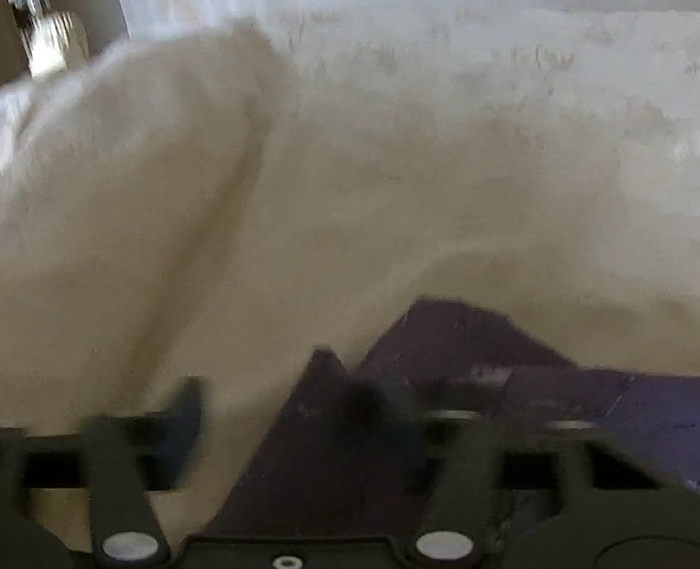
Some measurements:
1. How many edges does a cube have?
Twelve edges.
2. From the camera's viewpoint, is pixel <453, 469> closer in than the ridge @ <83, 229>?
yep
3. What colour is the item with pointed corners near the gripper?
It is dark purple.
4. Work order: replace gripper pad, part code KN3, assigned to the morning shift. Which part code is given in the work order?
The part code is KN3.
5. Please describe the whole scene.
Pale cream fabric with soft folds fills most of the view, looking whiter towards the upper right. A dark purple item with pointed corners lies at the lower right, and the dark jaws of a gripper, somewhat blurred, reach in from the bottom edge.
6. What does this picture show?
It shows a close view of a dark gripper in front of a pale, rumpled fabric surface with a dark purple item lying on it.
